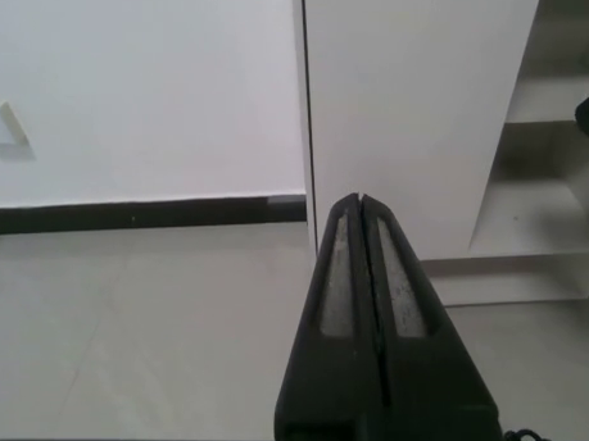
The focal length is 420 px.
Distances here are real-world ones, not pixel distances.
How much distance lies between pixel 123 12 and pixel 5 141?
0.979ft

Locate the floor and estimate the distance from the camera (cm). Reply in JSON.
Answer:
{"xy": [109, 337], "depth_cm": 64.9}

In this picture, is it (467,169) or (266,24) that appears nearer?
(467,169)

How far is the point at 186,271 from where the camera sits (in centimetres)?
73.1

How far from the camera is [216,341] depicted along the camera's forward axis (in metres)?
0.629

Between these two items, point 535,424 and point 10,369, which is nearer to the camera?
point 535,424

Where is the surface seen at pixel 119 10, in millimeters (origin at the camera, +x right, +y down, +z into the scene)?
(-242, -292, 600)

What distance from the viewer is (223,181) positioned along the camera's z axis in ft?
2.495

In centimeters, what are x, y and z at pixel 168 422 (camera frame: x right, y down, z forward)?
(-16.2, 26.1, 54.3)

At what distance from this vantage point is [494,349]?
584mm

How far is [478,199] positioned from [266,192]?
38.9 centimetres

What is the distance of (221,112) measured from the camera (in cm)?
68.3

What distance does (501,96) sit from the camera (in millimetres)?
419

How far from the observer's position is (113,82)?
65.9cm

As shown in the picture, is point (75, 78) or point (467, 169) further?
point (75, 78)

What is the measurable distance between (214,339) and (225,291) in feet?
0.285

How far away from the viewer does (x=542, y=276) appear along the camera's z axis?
2.131 ft

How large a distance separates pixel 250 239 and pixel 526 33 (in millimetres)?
537
